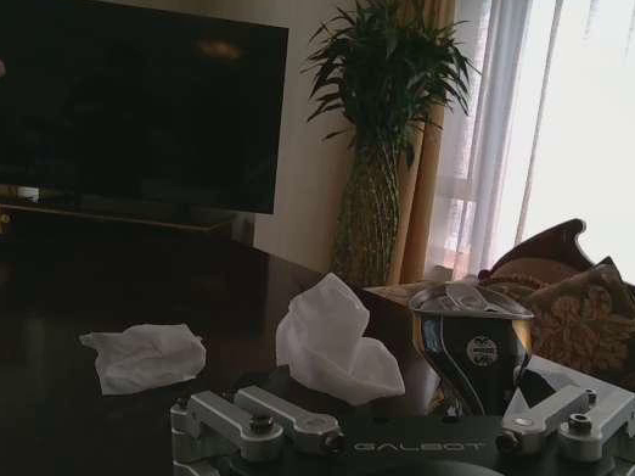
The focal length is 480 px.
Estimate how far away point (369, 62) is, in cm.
195.9
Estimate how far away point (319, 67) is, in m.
2.764
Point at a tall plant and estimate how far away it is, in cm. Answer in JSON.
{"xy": [378, 116], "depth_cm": 208.2}
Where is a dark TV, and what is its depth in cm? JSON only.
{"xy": [142, 99], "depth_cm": 229.2}
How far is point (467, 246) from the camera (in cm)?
270.0
